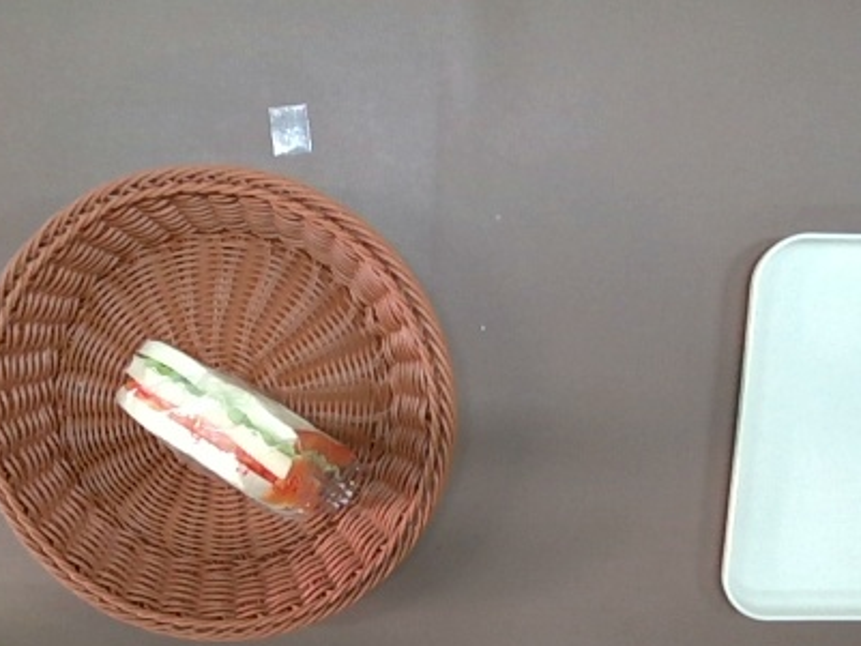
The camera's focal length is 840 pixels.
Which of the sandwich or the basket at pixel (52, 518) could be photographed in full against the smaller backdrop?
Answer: the sandwich
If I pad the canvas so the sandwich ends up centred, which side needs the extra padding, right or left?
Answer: left
